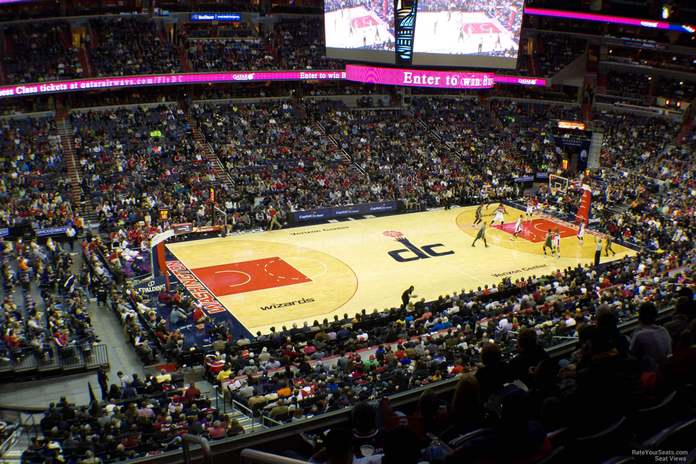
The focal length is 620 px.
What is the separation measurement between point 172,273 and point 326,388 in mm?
14253

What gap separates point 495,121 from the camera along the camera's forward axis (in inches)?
1945

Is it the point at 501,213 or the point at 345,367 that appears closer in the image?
the point at 345,367

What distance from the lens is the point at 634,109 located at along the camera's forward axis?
152ft

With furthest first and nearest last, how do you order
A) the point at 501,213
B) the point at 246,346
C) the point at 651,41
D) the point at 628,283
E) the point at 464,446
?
the point at 651,41 → the point at 501,213 → the point at 628,283 → the point at 246,346 → the point at 464,446

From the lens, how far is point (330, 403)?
1216cm

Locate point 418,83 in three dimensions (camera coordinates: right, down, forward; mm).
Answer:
(4140, -8670, 36031)

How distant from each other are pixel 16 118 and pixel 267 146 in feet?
47.6

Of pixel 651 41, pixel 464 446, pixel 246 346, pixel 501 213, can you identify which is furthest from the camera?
pixel 651 41

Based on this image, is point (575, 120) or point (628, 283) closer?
point (628, 283)

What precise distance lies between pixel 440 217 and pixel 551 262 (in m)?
8.86

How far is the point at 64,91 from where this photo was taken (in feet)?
118

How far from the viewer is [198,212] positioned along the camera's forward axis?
31969mm

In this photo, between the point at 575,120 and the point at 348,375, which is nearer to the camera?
the point at 348,375

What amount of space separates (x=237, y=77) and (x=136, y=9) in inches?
330

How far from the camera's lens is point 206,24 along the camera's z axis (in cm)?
4584

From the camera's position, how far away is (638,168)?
40438mm

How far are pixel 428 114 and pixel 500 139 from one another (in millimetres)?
5801

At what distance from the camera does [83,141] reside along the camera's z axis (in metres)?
34.9

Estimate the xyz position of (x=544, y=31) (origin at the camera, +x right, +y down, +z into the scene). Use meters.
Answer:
(16.54, -16.91, 51.84)

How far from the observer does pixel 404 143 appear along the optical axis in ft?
141

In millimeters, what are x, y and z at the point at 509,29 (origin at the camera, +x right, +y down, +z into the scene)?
(9081, -11376, 34562)

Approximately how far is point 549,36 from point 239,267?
39.1m
